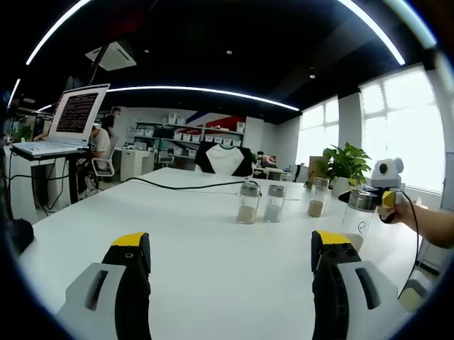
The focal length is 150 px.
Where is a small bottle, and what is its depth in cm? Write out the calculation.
Location: (250, 193)
Endpoints: (246, 223), (251, 183)
Size in the image = √((251 - 246)² + (223 - 183)²) = 40 px
Real size ≈ 9.3 cm
Depth = focal length · real size / size in the image = 150 · 9.3 / 40 = 34.9 cm
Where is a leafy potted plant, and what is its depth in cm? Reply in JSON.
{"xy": [344, 166], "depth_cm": 75.3}
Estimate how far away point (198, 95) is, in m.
4.237
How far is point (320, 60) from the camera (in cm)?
168.7
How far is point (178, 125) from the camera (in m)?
4.802
